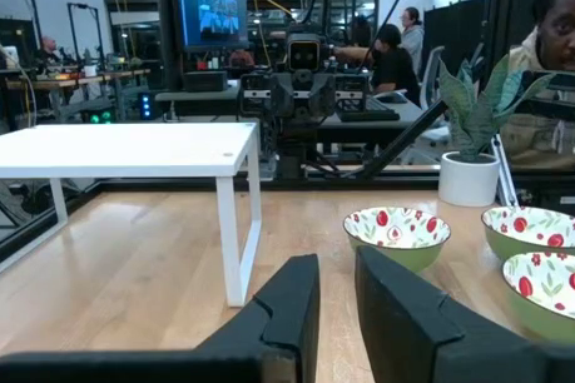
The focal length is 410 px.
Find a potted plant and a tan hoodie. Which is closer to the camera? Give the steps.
Potted plant: pixel (479, 112), depth ≈ 65.4 cm
Tan hoodie: pixel (534, 137), depth ≈ 82.3 cm
Compare the depths: 65.4 < 82.3
Closer to the camera: potted plant
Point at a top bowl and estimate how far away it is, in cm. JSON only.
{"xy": [525, 229], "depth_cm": 51.8}
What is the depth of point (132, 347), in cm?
36.1
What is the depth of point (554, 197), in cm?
76.7
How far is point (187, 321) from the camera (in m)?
0.40
